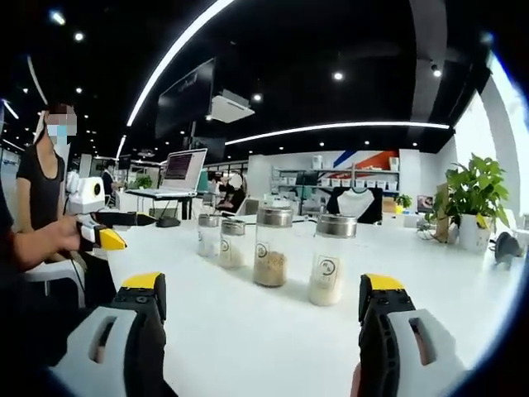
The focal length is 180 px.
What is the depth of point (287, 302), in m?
0.20
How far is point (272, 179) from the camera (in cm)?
603.7
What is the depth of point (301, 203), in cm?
399.9
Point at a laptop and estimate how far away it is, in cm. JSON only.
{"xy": [184, 165], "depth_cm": 88.9}
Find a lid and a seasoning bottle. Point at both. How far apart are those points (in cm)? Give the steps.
Lid: at (331, 225), depth ≈ 18.8 cm
Seasoning bottle: at (274, 221), depth ≈ 23.6 cm
Gap in the image plane ≈ 6.3 cm
Depth gap = 23.6 - 18.8 = 4.8 cm
Total distance = √(gap in the image plane² + depth gap²) = √(6.3² + 4.8²) = 7.9 cm
